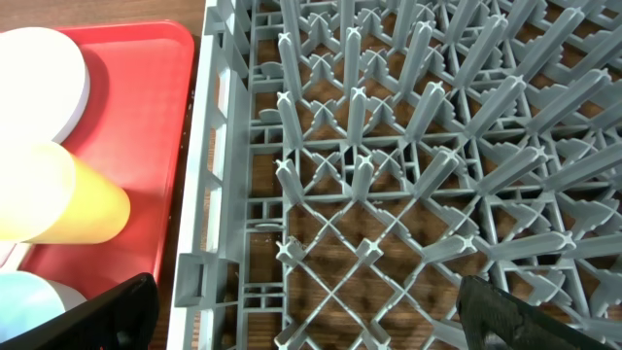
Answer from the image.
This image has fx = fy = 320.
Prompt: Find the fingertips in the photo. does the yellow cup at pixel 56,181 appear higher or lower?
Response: The yellow cup at pixel 56,181 is higher in the photo.

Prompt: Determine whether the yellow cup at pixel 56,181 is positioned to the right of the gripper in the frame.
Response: no

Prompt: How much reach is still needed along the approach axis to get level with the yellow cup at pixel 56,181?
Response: Roughly 15 centimetres ahead of the tips.

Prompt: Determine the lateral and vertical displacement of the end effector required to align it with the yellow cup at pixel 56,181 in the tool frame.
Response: It's 20 centimetres to the left and 4 centimetres down.

